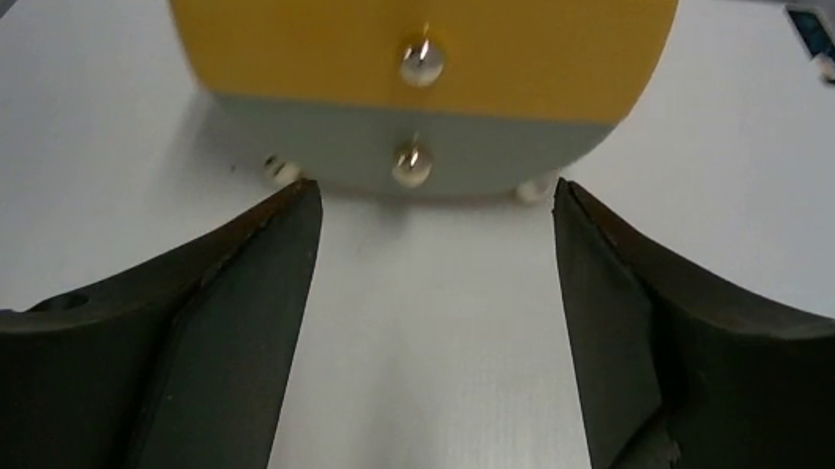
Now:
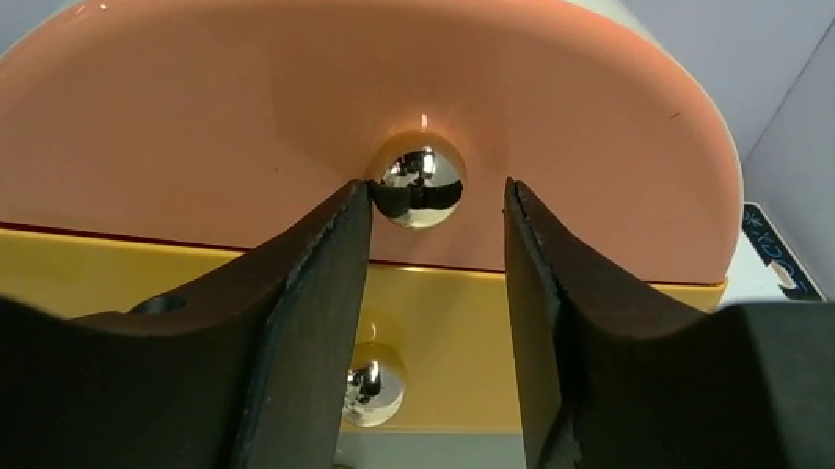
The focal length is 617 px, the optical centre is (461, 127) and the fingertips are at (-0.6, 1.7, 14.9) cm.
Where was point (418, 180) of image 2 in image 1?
out of view
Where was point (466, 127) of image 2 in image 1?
out of view
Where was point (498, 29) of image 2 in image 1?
out of view
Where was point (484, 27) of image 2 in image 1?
out of view
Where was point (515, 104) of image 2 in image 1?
out of view
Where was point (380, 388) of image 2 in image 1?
[428, 59]
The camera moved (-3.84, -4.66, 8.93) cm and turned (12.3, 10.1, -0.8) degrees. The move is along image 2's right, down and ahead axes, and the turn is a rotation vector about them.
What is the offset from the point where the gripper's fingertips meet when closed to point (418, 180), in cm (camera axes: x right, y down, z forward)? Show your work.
Same point in image 1: out of view, so can't triangulate
Depth ≈ 13.7 cm
Right of the camera = (x − centre x) × depth / focal length = (418 − 461) × 13.7 / 617 = -1.0 cm
Down from the camera = (y − centre y) × depth / focal length = (180 − 127) × 13.7 / 617 = 1.2 cm
From the fingertips = (right, down, depth) − fingertips = (-1.0, 1.2, 13.7) − (-0.6, 1.7, 14.9) = (-0.4, -0.5, -1.2) cm
Between the fingers? maybe
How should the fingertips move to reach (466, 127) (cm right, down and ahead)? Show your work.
Same point in image 1: out of view, so can't triangulate
Depth ≈ 14.6 cm
Right of the camera = (x − centre x) × depth / focal length = (466 − 461) × 14.6 / 617 = 0.1 cm
Down from the camera = (y − centre y) × depth / focal length = (127 − 127) × 14.6 / 617 = 0.0 cm
From the fingertips = (right, down, depth) − fingertips = (0.1, 0.0, 14.6) − (-0.6, 1.7, 14.9) = (0.7, -1.7, -0.3) cm
Between the fingers? maybe
